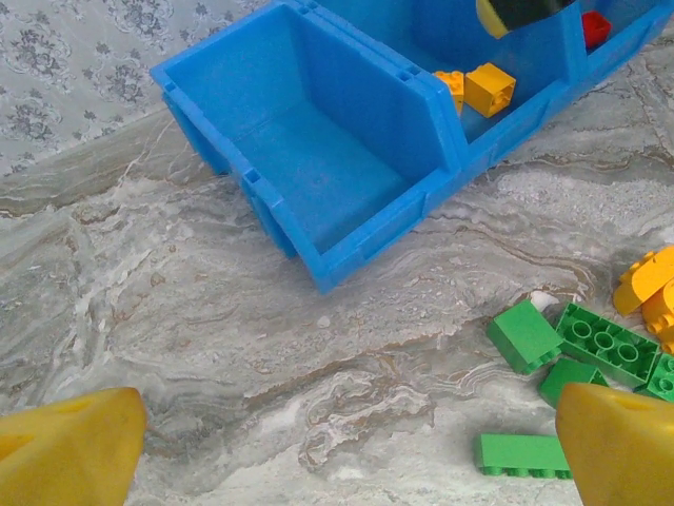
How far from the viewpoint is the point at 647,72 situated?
17.45 inches

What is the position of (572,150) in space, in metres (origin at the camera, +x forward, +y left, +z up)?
(0.404, -0.227, 0.102)

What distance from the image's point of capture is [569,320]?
0.316 m

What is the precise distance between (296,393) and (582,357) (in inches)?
8.44

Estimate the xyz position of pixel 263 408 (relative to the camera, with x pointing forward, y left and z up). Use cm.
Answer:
(31.9, 6.1, -12.0)

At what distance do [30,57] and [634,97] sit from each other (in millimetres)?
633

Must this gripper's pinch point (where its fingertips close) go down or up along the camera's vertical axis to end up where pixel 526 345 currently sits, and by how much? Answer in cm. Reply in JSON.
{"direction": "down", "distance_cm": 2.9}

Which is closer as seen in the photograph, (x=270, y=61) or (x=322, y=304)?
(x=322, y=304)

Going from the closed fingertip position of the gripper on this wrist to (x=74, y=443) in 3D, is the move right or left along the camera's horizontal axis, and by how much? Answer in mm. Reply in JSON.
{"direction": "left", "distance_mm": 48}

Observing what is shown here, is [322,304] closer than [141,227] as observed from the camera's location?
Yes

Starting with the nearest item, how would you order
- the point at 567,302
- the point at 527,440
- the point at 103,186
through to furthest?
the point at 527,440 < the point at 567,302 < the point at 103,186

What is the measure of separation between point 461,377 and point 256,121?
0.333 metres

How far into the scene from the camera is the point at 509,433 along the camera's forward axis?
29.1cm

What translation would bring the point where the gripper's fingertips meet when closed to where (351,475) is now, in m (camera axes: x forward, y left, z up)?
(0.197, -0.005, -0.122)

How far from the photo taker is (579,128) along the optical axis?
1.367ft

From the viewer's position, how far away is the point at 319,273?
1.002 feet

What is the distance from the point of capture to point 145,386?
0.339 m

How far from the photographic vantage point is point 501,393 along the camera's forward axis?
0.304 meters

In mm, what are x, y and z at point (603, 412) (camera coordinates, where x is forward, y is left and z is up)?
(76, -49, -30)

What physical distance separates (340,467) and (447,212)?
0.770 ft

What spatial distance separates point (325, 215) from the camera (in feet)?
1.297

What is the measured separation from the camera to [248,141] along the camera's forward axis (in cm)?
45.3

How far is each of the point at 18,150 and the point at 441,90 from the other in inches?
19.60

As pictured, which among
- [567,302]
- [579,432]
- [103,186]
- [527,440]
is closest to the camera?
[579,432]

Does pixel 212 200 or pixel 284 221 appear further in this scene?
pixel 212 200

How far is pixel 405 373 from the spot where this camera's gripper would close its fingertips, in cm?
23.9

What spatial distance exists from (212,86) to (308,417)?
314 millimetres
